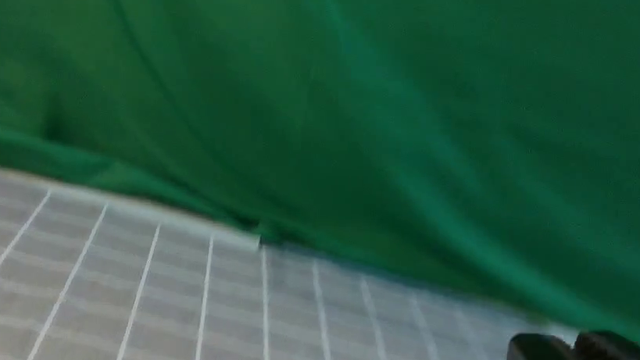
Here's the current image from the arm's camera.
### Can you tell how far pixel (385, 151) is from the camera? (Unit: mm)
Looking through the camera, pixel (385, 151) is about 663 millimeters away.

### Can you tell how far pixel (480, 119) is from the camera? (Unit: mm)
Looking through the camera, pixel (480, 119) is about 674 millimeters away.

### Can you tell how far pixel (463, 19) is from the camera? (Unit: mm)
Looking through the camera, pixel (463, 19) is about 649 millimeters away.

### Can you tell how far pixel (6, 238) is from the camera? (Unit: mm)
Looking through the camera, pixel (6, 238) is about 500 millimeters away.

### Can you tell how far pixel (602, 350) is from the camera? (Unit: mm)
Looking through the camera, pixel (602, 350) is about 108 millimeters away.

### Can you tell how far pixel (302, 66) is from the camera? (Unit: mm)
Looking through the camera, pixel (302, 66) is about 637 millimeters away.

